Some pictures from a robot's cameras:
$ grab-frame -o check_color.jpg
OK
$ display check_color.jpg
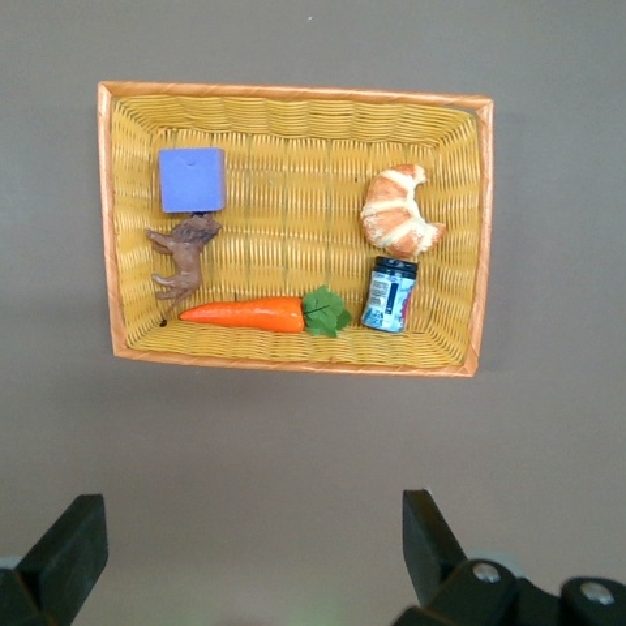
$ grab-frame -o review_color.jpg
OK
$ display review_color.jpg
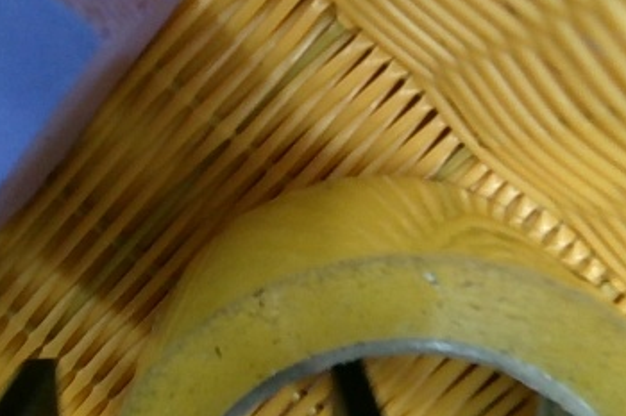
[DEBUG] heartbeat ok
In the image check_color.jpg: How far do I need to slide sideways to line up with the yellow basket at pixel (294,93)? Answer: Something like 18 mm right.
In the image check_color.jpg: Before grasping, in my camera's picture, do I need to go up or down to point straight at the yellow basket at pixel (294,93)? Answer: Direction: up.
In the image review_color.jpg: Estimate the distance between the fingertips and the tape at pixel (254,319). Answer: It's 67 mm.
